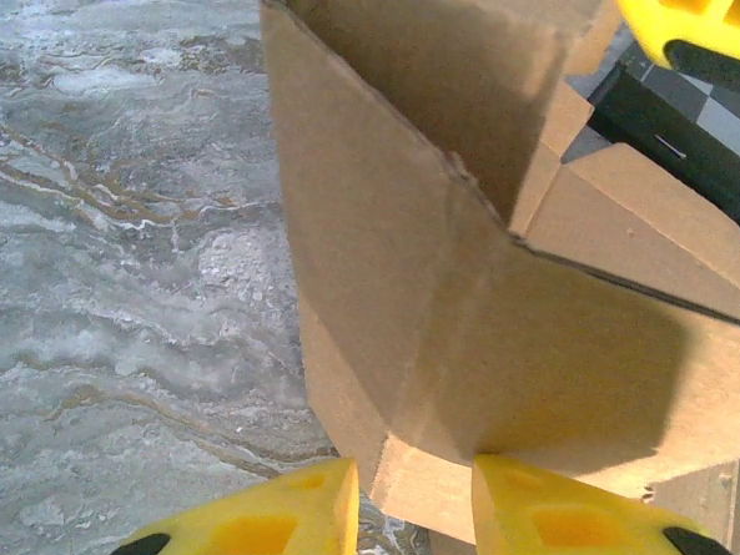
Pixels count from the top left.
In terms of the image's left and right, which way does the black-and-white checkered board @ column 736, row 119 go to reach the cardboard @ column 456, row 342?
left

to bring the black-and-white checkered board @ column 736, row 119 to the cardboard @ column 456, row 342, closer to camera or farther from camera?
closer

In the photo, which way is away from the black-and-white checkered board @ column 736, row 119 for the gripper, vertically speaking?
down

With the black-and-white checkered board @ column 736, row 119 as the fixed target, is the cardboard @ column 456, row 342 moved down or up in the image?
up

